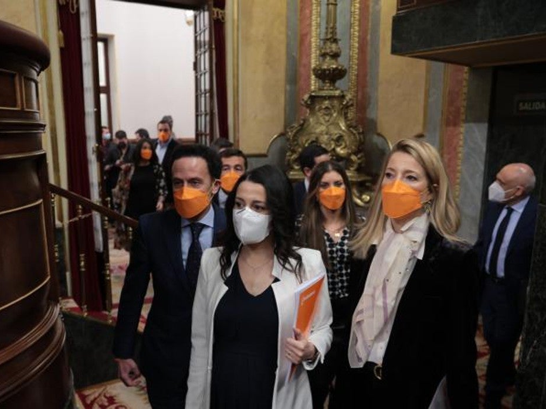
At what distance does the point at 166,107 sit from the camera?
11680mm

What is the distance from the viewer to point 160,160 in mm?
6321

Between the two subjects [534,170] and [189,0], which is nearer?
[534,170]

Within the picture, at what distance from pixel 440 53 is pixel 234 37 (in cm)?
329

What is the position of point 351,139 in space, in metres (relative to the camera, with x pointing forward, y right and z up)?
(5.51, 0.88, 0.74)

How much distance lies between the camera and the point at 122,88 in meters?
11.2

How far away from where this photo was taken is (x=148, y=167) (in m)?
5.35

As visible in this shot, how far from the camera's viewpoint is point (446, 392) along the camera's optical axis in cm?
180

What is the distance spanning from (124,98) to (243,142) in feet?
18.8

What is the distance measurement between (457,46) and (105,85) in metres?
9.20

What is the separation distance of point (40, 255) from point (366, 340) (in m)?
1.32

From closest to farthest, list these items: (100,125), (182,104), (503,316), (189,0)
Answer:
(503,316) → (100,125) → (189,0) → (182,104)

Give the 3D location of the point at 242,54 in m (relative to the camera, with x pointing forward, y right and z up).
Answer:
(6.39, -0.40, 1.96)

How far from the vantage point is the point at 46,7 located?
4.74m

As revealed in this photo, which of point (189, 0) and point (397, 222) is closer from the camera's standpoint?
point (397, 222)

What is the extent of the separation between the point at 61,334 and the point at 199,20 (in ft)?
18.4

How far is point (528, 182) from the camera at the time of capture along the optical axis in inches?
115

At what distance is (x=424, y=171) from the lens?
1.82 meters

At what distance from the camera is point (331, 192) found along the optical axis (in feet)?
8.65

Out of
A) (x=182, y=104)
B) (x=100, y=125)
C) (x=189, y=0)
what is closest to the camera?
(x=100, y=125)

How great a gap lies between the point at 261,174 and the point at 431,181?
65 centimetres

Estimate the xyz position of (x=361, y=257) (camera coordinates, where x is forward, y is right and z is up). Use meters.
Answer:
(1.98, 0.36, -0.22)
